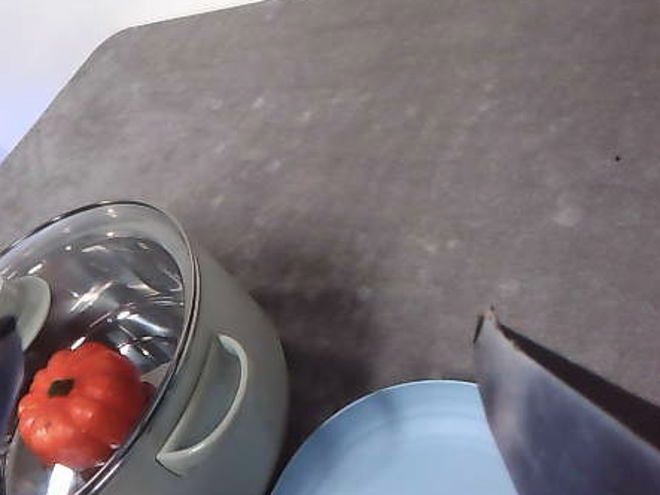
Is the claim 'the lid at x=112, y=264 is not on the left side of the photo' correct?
no

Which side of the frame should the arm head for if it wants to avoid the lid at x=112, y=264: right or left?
right

